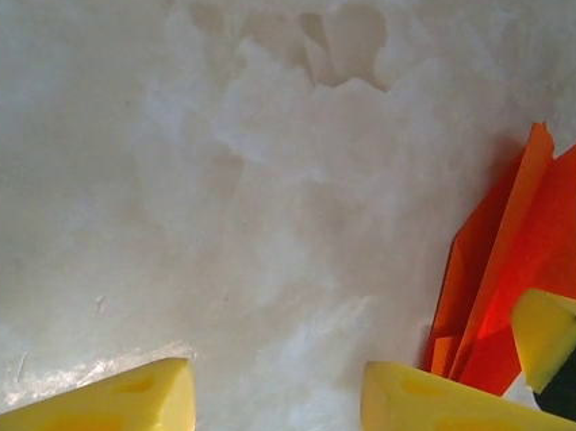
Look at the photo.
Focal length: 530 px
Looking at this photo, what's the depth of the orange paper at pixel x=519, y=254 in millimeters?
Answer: 254 mm
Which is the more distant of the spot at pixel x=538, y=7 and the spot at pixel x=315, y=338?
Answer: the spot at pixel x=538, y=7
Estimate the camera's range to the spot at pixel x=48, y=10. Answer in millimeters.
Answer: 103 mm
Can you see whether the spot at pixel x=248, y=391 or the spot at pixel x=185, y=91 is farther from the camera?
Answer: the spot at pixel x=248, y=391
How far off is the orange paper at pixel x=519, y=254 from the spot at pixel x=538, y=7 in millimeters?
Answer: 116 mm
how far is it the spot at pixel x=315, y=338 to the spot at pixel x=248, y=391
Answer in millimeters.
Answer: 30 mm
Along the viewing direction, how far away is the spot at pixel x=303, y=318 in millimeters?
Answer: 172 mm
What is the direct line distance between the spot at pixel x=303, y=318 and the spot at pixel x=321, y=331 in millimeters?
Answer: 11 mm
